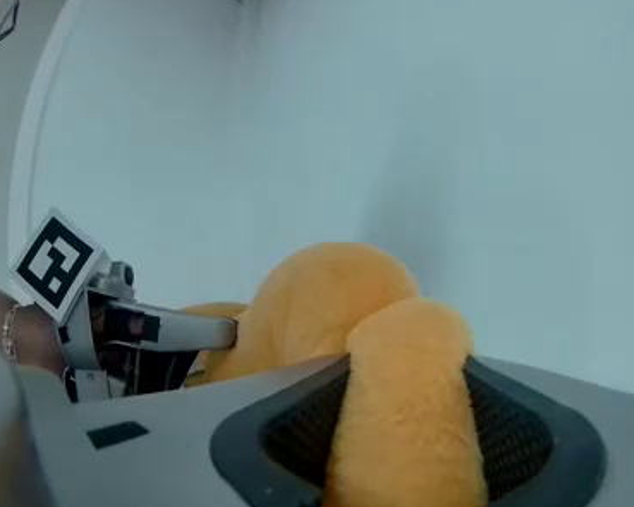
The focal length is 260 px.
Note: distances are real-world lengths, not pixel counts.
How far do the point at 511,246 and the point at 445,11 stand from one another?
1.949 feet

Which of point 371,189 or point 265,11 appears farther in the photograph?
point 265,11

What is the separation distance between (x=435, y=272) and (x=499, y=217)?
0.19 meters

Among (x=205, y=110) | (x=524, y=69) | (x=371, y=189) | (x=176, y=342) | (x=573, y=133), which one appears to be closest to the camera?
(x=176, y=342)

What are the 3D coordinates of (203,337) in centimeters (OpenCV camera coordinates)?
(-9.3, 6.7, 21.4)

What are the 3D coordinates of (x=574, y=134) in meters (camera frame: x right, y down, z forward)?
(0.422, -0.203, 0.268)

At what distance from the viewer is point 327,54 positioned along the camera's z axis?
2.464 ft

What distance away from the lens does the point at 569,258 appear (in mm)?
305

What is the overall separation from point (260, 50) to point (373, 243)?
1.14 m

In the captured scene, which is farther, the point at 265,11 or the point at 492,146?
the point at 265,11

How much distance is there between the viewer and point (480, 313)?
0.45 meters

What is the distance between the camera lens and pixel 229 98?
4.357ft

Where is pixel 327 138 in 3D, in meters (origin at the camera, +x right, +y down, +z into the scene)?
(0.018, -0.351, 0.768)

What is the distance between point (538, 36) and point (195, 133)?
141.6cm

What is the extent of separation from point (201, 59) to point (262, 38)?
363 millimetres

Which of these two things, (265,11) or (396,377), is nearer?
(396,377)

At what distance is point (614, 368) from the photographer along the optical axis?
243 mm

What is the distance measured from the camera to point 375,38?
1.967 feet

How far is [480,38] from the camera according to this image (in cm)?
37.3

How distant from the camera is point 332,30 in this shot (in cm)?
73.1

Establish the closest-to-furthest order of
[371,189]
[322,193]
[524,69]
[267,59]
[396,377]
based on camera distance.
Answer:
[396,377], [524,69], [371,189], [322,193], [267,59]

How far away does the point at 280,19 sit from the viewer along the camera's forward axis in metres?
0.97

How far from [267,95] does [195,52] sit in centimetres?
62.5
